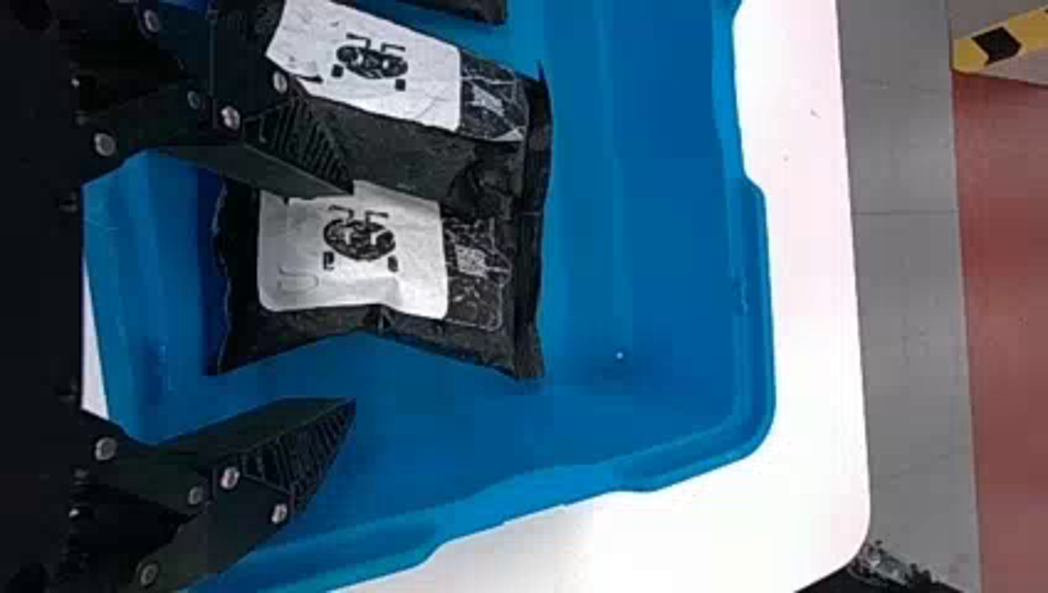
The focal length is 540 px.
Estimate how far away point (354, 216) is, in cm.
18.8
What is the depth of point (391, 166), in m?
0.190
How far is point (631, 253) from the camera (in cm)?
28.2
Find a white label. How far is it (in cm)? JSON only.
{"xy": [364, 65], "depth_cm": 19.3}
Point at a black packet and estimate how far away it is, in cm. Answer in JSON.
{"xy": [362, 231], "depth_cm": 18.9}
